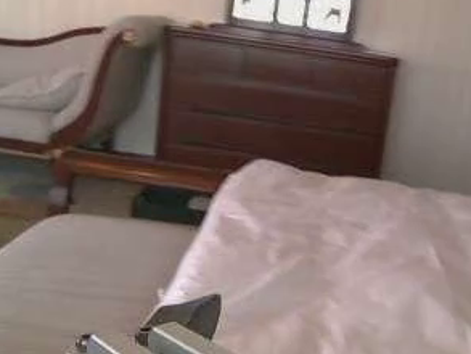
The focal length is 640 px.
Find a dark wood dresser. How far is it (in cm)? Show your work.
Pixel: (246, 95)
Opposite edges: (161, 93), (387, 110)
Apparent size = sqrt((387 - 161)^2 + (110 - 93)^2) = 227 px
True size: about 112.0 cm
Depth = focal length * true size / apparent size = 640 * 112.0 / 227 = 315.8 cm
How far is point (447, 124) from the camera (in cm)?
369.5
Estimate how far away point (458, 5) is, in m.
3.54
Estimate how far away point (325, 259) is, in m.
1.16
